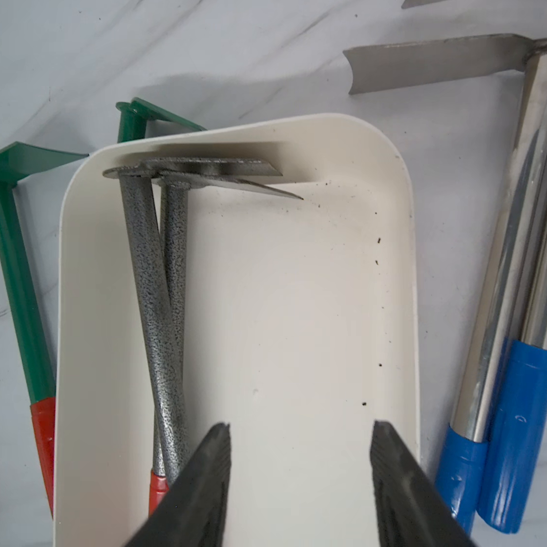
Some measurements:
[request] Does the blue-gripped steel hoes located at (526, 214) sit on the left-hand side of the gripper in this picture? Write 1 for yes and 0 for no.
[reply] 0
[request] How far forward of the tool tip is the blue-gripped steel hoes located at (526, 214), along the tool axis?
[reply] around 13.5 centimetres
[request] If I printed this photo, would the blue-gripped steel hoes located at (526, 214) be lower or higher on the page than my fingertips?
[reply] higher
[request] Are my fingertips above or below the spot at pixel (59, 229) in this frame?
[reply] below
